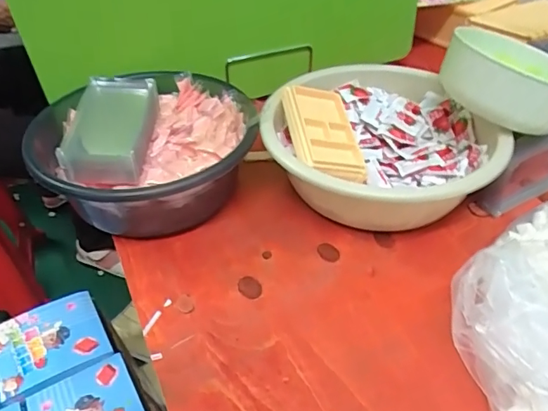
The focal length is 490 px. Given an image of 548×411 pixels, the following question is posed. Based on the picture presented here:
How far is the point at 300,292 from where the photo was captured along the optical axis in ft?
1.683

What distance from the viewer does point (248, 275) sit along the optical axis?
0.528 metres

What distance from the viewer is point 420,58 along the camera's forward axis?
1.025 metres

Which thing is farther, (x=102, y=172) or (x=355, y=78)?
(x=355, y=78)

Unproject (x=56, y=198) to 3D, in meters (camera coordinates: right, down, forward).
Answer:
(-0.683, -0.021, 1.529)

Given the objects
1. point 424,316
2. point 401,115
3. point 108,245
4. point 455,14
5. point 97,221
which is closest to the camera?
point 424,316

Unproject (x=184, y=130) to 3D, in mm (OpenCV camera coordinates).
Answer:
(-113, -95, 612)

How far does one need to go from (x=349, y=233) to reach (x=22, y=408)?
1.765 ft

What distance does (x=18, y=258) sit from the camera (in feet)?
3.845

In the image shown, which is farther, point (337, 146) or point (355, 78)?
point (355, 78)

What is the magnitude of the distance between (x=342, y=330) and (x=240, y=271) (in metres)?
0.128

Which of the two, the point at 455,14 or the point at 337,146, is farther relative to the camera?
the point at 455,14

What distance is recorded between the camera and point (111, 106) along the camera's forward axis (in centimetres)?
63.3

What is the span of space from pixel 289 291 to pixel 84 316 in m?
0.452

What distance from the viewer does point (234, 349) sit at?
0.461 metres

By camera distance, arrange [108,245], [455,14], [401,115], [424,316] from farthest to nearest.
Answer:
[108,245], [455,14], [401,115], [424,316]

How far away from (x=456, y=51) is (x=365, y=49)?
0.882 ft

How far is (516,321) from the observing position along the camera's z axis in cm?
36.8

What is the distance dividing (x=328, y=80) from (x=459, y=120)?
182mm

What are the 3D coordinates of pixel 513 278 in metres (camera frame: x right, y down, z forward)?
(0.190, 0.058, 0.385)

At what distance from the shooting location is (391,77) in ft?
2.278

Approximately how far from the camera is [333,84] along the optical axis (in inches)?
26.82

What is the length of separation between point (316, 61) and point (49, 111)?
1.396ft
